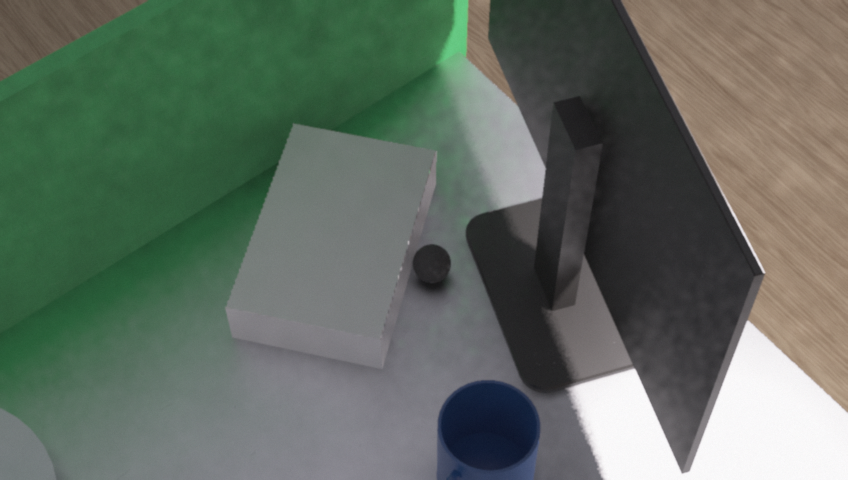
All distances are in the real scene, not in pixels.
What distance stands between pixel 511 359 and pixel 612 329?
0.350ft

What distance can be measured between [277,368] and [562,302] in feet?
0.96

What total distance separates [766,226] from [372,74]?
96.3 cm

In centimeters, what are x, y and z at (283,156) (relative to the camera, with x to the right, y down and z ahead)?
(-14.7, -8.8, 145.9)

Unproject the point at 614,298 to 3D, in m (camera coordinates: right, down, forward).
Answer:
(0.175, 0.054, 1.280)

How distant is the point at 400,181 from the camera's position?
1.44 metres

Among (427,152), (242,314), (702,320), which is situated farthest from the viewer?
(427,152)

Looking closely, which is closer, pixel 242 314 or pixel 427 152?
pixel 242 314

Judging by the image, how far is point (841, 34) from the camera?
2.49 meters

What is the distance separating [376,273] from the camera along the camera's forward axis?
1.38 m

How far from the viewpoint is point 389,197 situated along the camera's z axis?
1430mm

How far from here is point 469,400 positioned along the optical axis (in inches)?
50.42

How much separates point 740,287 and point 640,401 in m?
0.41

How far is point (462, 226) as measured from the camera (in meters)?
1.48

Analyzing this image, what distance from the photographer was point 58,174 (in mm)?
1303

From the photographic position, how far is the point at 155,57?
4.201ft

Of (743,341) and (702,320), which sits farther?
(743,341)
